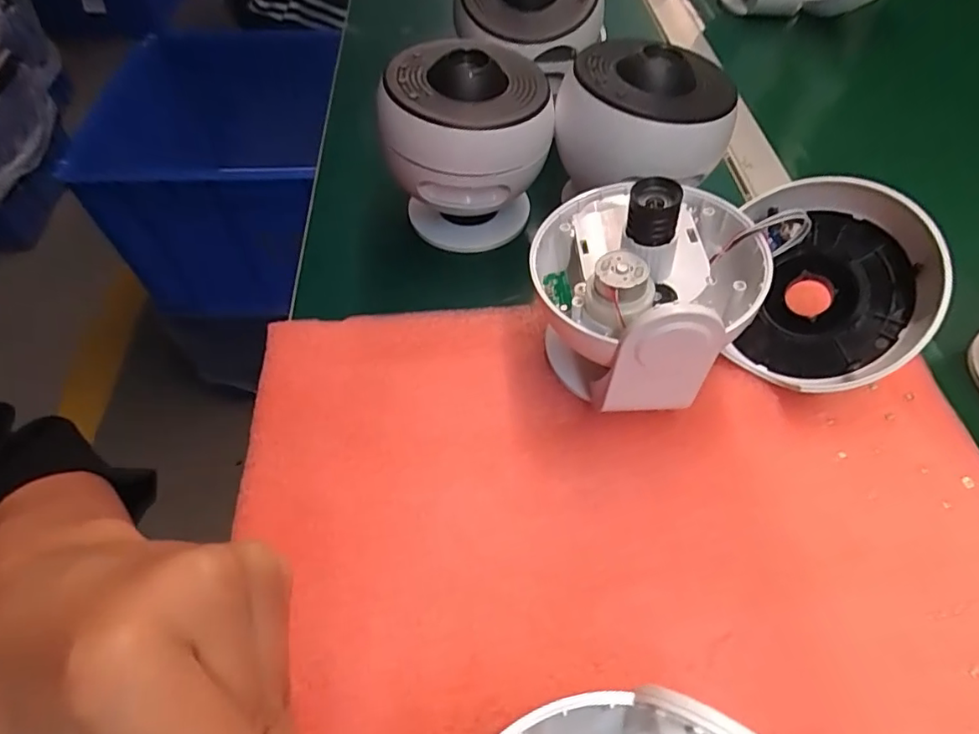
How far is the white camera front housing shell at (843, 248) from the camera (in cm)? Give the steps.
Endpoints: (724, 348), (926, 346)
Physical span: about 11.4 cm
Span in the image = sqrt((926 - 724)^2 + (348 - 346)^2) = 202 px
Focal length: about 560 px
Distance = focal length * physical span / span in the image = 560 * 11.4 / 202 = 31.6 cm
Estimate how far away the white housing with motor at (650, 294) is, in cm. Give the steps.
Endpoints: (529, 271), (773, 271)
Physical span: about 13.2 cm
Span in the image = 773 - 529 = 244 px
Distance = focal length * physical span / span in the image = 560 * 13.2 / 244 = 30.3 cm
